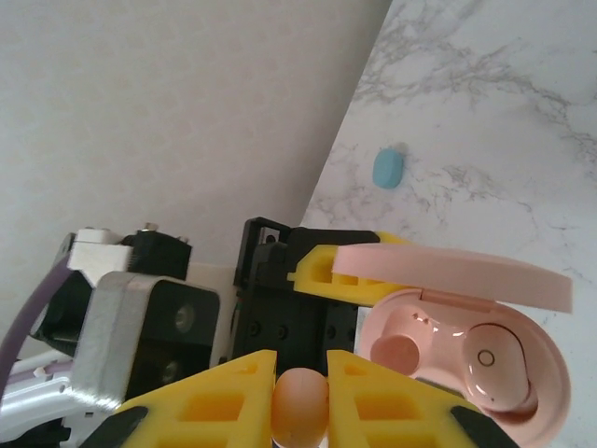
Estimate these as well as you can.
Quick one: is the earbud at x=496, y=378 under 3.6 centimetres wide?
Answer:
Yes
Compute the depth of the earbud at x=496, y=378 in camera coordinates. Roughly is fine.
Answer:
About 9 centimetres from the camera.
